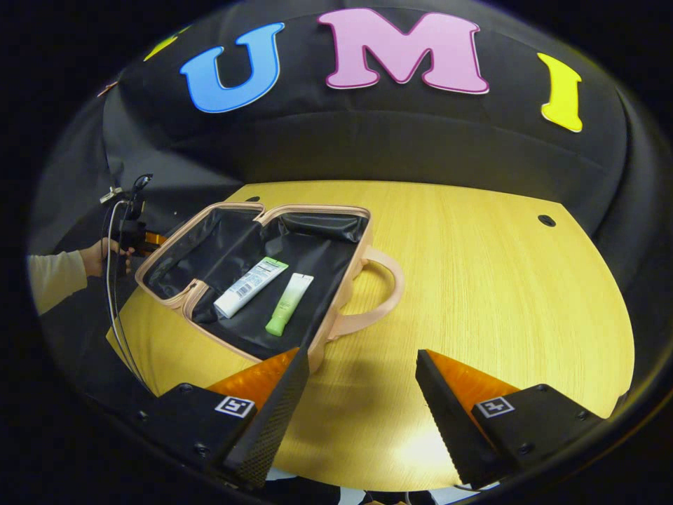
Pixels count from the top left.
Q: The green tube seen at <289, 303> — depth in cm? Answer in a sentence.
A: Seen from the camera, the green tube seen at <289, 303> lies at a depth of 33.5 cm.
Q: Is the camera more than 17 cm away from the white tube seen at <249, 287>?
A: Yep
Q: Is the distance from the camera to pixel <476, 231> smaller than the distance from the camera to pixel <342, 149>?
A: Yep
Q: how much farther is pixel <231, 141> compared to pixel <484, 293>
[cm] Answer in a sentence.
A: Pixel <231, 141> is more remote from the camera than pixel <484, 293> by 23.8 cm.
